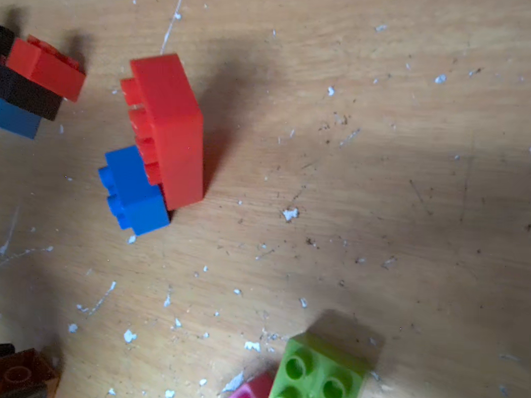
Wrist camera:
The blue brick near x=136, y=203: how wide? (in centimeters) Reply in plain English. The blue brick near x=136, y=203 measures 2.2 cm across.
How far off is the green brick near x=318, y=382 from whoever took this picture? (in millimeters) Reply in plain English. The green brick near x=318, y=382 lies at roughly 129 mm from the camera.
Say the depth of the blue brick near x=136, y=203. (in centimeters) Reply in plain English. The blue brick near x=136, y=203 has a depth from the camera of 16.2 cm.
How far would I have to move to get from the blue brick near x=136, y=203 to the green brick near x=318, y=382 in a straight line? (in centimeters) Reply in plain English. Between the blue brick near x=136, y=203 and the green brick near x=318, y=382, the distance is 11.1 cm.
